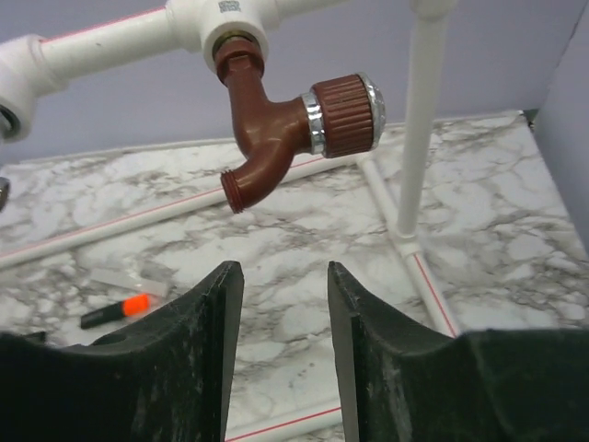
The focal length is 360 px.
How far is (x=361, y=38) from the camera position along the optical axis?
22.16 inches

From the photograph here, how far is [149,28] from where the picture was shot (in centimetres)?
20.9

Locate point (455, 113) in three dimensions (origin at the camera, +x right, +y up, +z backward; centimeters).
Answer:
(29.5, 20.6, -67.1)

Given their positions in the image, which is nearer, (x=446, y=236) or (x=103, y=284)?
(x=446, y=236)

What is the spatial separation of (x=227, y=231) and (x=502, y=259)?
417mm

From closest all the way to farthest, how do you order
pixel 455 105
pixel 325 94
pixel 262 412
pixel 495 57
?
pixel 325 94 < pixel 262 412 < pixel 495 57 < pixel 455 105

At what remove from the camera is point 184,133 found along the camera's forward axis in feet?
2.46

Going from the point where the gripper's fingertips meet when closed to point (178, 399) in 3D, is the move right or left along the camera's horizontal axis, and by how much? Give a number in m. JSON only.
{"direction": "left", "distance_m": 0.018}

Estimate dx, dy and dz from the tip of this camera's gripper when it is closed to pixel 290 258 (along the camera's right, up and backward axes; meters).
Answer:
(-0.005, -0.033, -0.405)

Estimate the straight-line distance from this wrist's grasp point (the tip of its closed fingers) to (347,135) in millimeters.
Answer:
66

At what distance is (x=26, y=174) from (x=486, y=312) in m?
0.93

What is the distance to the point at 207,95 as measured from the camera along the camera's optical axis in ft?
2.19

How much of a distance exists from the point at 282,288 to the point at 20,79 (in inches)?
15.46

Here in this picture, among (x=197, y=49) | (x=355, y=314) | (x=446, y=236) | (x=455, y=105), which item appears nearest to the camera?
(x=355, y=314)

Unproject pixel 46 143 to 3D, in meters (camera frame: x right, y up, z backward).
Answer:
(-0.557, 0.179, -0.791)

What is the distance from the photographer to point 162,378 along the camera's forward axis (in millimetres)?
63

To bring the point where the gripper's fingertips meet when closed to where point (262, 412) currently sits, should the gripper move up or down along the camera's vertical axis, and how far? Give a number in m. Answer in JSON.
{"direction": "down", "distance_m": 0.212}

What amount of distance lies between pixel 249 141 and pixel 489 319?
425 millimetres

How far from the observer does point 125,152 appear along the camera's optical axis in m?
0.77

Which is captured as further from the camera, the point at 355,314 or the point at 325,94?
the point at 325,94

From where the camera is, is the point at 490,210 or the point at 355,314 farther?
the point at 490,210

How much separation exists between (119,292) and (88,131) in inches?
15.38

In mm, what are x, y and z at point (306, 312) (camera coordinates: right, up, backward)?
(13, -123, -501)

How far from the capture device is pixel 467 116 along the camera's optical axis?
2.172ft

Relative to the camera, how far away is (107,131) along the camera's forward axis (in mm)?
754

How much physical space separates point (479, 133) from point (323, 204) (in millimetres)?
307

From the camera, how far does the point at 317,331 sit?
0.48 meters
